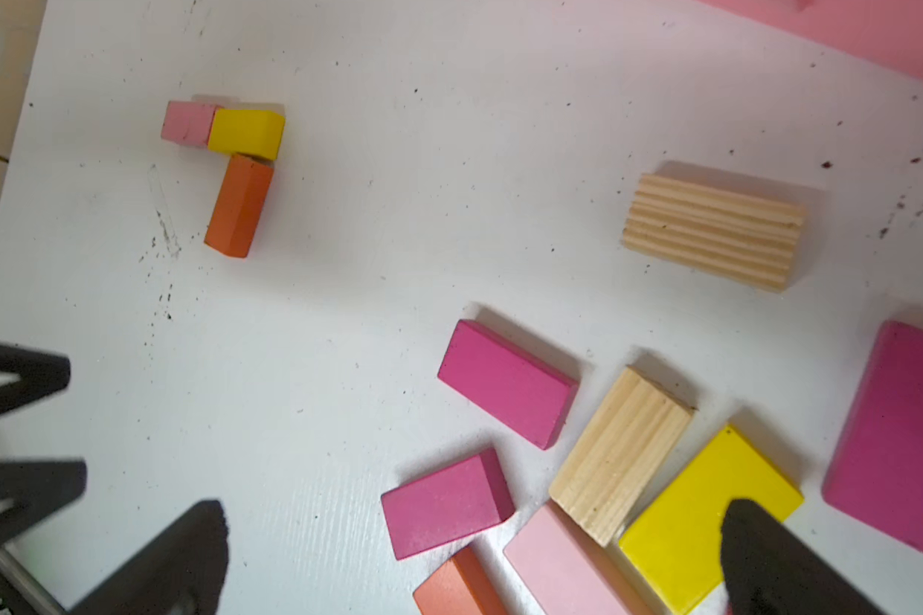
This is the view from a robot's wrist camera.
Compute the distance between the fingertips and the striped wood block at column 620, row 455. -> 118 mm
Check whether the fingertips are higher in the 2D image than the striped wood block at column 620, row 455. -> no
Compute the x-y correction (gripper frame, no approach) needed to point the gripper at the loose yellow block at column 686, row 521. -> 79 mm to the right; 75 mm down
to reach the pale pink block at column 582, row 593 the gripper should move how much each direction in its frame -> 45 mm to the right; 109 mm down; 56 mm forward
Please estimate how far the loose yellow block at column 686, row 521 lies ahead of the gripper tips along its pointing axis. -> 60 mm
